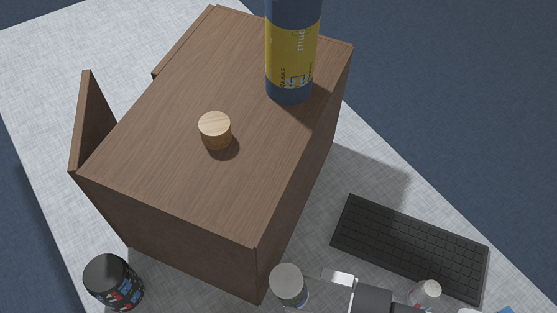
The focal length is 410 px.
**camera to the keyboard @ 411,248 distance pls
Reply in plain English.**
32.4 in, roughly.

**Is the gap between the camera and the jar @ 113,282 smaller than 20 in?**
nope

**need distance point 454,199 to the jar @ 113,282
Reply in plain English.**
Roughly 58.7 in in a straight line.

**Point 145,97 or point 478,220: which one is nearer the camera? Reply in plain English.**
Point 145,97, by the look of it.

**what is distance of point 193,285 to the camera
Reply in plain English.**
Close to 31.1 in.

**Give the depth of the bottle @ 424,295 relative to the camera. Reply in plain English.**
Its depth is about 27.8 in.

